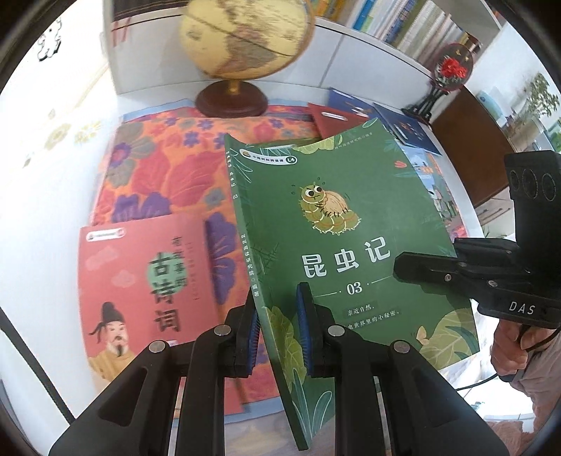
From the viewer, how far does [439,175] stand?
1.400 feet

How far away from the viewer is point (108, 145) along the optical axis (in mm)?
260

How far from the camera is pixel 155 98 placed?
322mm

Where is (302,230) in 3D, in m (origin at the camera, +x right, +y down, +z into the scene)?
(0.018, -0.002, 0.154)

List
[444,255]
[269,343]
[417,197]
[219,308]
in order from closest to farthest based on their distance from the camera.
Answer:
[269,343] < [444,255] < [417,197] < [219,308]

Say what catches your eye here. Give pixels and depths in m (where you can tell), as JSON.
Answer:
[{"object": "table", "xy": [59, 196]}, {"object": "floral cloth", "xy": [164, 168], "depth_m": 0.256}, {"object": "salmon-red book", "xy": [140, 287], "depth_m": 0.187}, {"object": "red flower ornament", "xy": [452, 70]}, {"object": "round tan globe", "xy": [245, 35]}, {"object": "dark wooden cabinet", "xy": [466, 140]}]

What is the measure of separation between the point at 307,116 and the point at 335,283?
0.356 m

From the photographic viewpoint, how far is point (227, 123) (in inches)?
11.90

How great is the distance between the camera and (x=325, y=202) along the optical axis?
0.548 ft

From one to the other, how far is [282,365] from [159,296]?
0.158m

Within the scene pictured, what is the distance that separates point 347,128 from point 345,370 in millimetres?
410

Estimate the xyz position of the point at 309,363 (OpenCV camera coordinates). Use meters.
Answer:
(0.012, 0.048, 0.069)

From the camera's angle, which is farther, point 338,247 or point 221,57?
point 221,57

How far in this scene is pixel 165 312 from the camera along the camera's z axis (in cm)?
18.6

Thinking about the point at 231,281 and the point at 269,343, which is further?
the point at 231,281

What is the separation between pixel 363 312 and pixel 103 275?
10.06 inches

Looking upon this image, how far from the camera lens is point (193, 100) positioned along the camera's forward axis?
336 millimetres

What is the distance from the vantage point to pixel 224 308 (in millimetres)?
215
